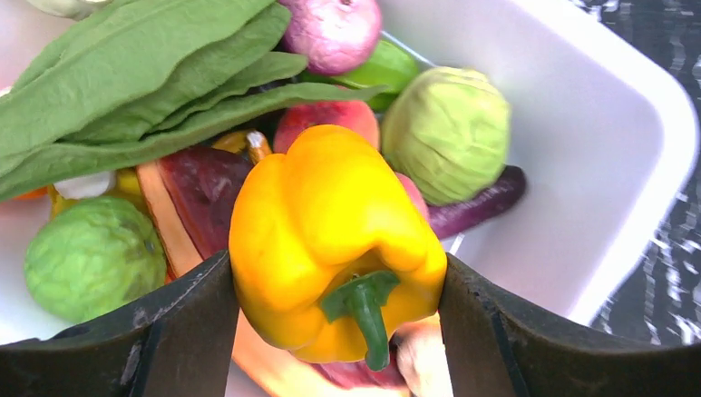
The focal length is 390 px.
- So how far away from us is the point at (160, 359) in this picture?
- 3 inches
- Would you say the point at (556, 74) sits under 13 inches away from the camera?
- yep
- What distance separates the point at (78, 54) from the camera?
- 7 inches
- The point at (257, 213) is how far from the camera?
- 5 inches
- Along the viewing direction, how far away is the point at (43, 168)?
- 8 inches
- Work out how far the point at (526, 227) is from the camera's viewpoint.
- 12 inches
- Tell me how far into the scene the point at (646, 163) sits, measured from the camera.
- 9 inches
